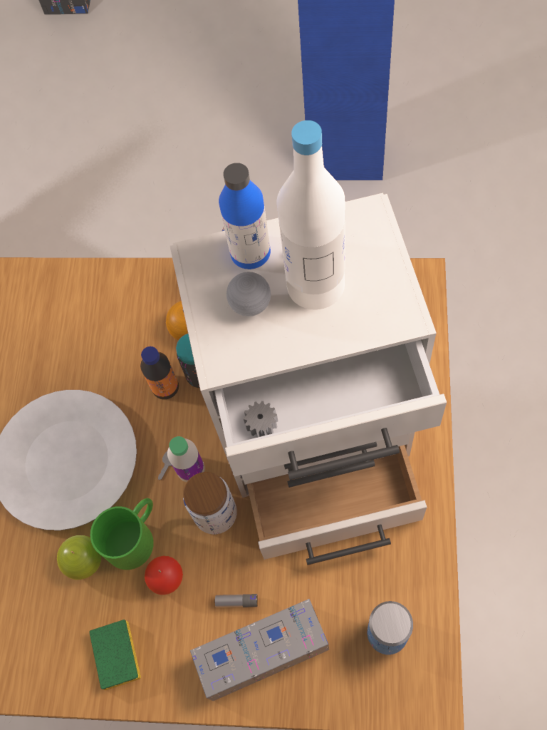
Input: Farther one, point <189, 363> or the can at <389, 627>?
Output: Looks like point <189, 363>.
Input: What's the distance from my viewpoint to the battery at <236, 600>?
Output: About 1.42 meters from the camera.
Input: is the camera less than 2 meters away from the mug at <123, 535>
Output: yes
Input: Determine whether point <50, 406> is located at a distance greater than 3.6 meters from the camera.
Output: no
Input: What distance separates the bottle at <159, 373> from the camera?
Output: Looks like 1.51 meters.
